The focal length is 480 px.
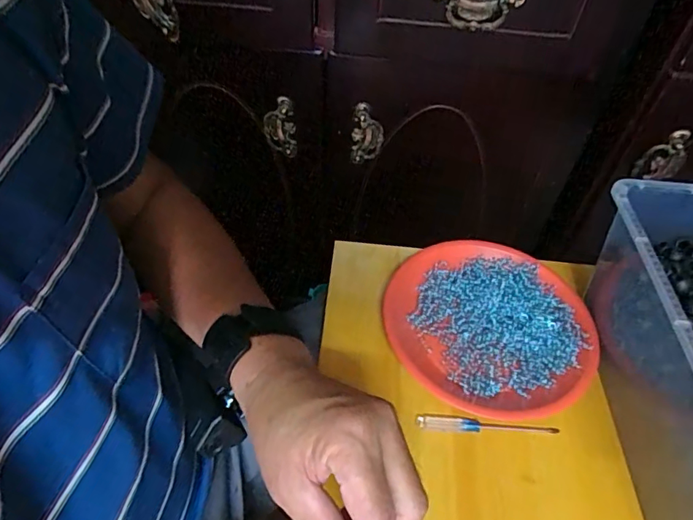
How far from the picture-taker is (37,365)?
0.243 metres

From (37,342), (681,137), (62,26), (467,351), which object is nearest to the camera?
(37,342)

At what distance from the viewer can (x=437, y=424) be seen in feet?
1.348

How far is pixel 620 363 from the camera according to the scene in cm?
43.3

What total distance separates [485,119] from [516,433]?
0.385 metres

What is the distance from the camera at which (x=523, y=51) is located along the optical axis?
1.726ft

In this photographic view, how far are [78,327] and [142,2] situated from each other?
1.327 ft

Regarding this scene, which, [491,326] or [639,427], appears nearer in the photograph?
[639,427]

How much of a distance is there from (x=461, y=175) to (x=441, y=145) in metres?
0.057

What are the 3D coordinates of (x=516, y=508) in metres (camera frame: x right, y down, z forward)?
(0.133, 0.194, 0.377)

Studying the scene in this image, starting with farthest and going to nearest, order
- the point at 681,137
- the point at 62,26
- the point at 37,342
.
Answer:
the point at 681,137, the point at 62,26, the point at 37,342

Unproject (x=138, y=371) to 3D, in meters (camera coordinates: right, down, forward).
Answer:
(-0.139, 0.074, 0.323)

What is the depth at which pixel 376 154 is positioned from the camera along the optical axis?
0.659m

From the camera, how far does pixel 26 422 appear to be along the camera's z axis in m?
0.243

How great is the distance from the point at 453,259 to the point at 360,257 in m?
0.102

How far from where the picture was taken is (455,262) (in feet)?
1.707

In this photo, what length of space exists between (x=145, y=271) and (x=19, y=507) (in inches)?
6.25

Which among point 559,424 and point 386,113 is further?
point 386,113

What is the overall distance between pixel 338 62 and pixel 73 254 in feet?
1.347

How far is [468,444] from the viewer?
403 mm

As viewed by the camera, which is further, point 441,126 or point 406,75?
point 441,126

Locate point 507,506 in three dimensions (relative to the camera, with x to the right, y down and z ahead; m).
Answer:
(0.125, 0.192, 0.377)

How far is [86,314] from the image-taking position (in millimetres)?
270
